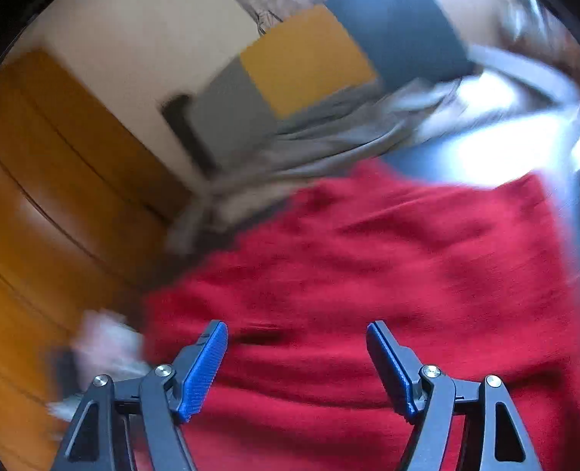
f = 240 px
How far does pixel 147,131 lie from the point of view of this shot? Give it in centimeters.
Close to 112.6 centimeters.
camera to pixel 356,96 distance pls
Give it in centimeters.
50.0 centimeters.
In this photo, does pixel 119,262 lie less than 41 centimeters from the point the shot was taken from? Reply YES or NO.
NO
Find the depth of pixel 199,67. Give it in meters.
Its depth is about 0.722 meters.
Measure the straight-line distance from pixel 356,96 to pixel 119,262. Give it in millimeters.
About 1192 millimeters apart.
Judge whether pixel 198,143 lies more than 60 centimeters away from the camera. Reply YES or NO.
YES
